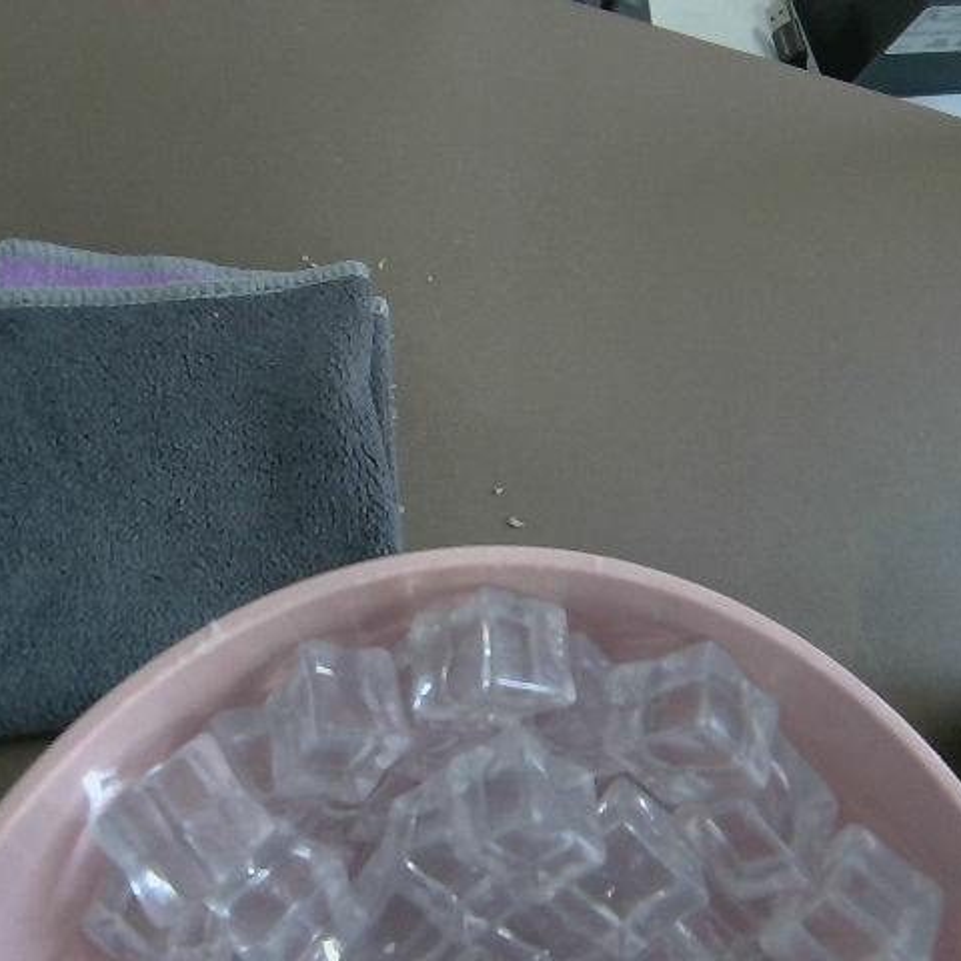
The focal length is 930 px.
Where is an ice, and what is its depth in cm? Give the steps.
Location: (337, 719)
Opposite edges: (271, 721), (407, 721)
Size in pixels = 407 − 271 = 136 px
Actual size ≈ 2.7 cm
Depth = focal length × actual size ÷ size in pixels = 930 × 2.7 ÷ 136 = 18.5 cm
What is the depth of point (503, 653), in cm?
17.9
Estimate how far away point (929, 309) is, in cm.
31.5
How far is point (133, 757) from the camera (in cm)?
16.7
